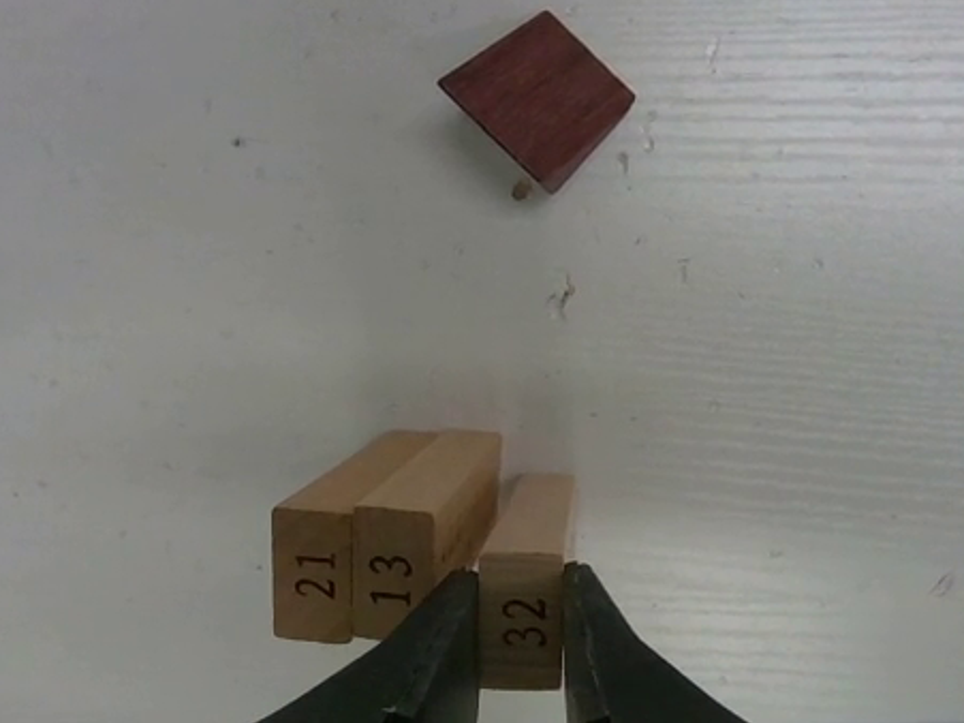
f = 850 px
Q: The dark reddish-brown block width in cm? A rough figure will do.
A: 3 cm
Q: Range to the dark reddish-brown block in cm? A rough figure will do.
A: 18 cm
